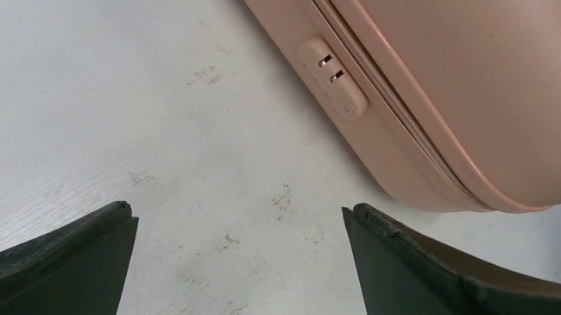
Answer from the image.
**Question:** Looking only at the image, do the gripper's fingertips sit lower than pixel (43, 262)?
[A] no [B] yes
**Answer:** [A]

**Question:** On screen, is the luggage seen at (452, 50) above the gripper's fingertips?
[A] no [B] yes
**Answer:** [B]

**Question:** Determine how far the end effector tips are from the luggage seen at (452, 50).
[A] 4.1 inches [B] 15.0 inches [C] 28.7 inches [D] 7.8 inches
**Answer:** [D]

